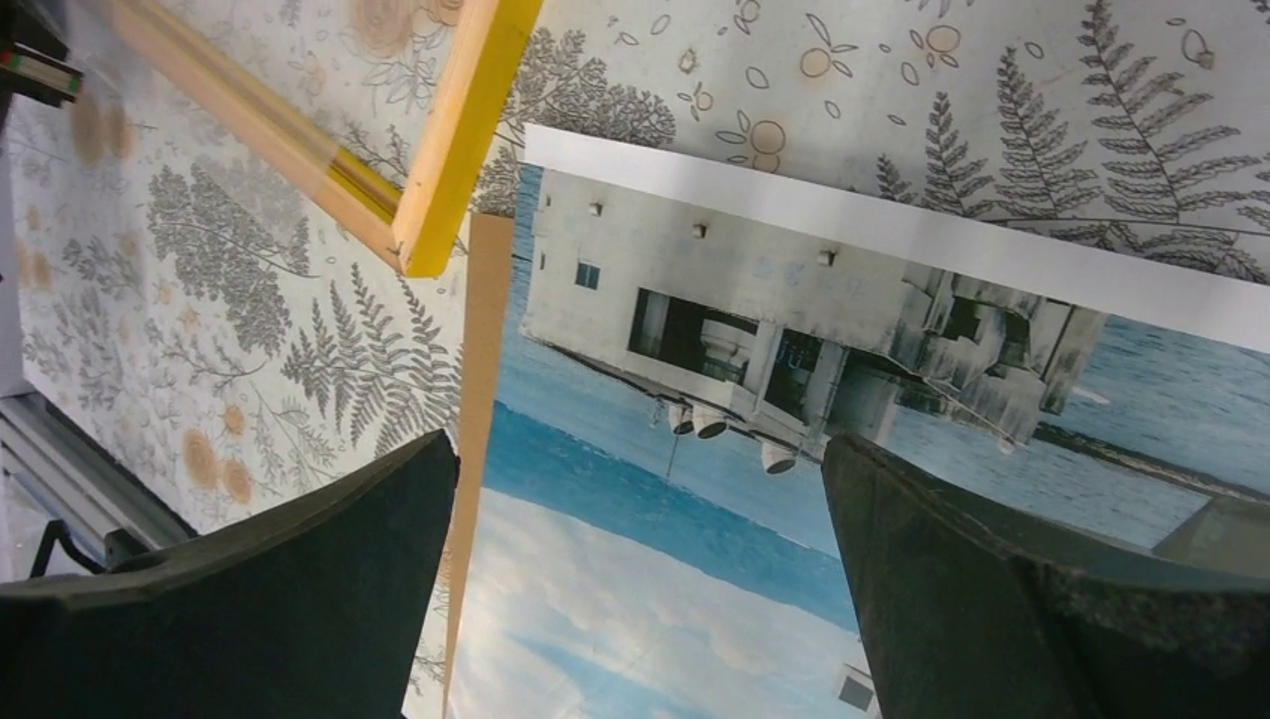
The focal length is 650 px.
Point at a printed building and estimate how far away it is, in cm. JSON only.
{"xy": [782, 330], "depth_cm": 19.9}
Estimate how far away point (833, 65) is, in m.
0.184
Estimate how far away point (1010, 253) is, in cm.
16.4
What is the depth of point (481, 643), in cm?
29.4
